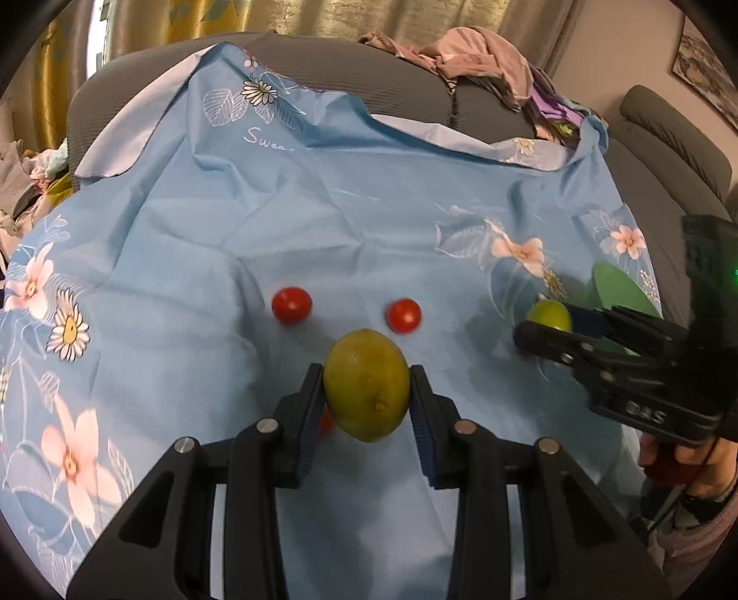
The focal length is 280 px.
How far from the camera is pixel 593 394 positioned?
0.10m

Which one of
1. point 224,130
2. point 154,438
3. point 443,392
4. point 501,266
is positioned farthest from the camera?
point 224,130

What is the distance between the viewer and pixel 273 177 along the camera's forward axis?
0.979ft

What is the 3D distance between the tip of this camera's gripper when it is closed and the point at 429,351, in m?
0.11

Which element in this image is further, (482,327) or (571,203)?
(571,203)

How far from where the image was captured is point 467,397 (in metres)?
0.20

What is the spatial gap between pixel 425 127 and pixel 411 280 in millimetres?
375

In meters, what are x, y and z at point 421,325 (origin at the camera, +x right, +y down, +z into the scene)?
(0.044, 0.020, 0.239)

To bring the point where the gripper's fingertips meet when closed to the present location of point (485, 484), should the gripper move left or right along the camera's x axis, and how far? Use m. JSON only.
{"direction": "right", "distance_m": 0.028}

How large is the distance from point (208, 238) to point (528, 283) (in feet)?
1.05

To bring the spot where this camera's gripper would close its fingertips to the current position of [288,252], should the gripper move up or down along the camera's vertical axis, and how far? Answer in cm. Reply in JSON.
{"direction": "up", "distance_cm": 7.3}

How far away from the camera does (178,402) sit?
140 millimetres

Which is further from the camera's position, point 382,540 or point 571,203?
point 571,203

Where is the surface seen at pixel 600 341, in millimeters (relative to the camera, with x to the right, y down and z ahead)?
(126, 22, 116)

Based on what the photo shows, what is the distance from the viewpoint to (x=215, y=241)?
0.22 meters

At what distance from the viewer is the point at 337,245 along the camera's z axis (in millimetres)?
231

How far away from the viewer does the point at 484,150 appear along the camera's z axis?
0.49 metres

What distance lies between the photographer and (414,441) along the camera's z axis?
17.5cm

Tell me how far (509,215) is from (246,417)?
454 millimetres

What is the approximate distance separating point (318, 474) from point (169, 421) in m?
0.10

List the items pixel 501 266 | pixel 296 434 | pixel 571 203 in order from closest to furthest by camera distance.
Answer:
pixel 296 434
pixel 501 266
pixel 571 203

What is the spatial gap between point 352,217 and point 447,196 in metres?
0.19

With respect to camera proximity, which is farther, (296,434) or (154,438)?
(154,438)

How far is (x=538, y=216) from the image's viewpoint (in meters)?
0.47

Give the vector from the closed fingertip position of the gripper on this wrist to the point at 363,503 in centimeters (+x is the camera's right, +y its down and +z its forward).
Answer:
(-0.4, 8.8, 1.0)

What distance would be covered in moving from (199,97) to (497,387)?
0.51 m

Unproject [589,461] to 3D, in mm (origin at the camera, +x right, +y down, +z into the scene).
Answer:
(199, 145, 167)
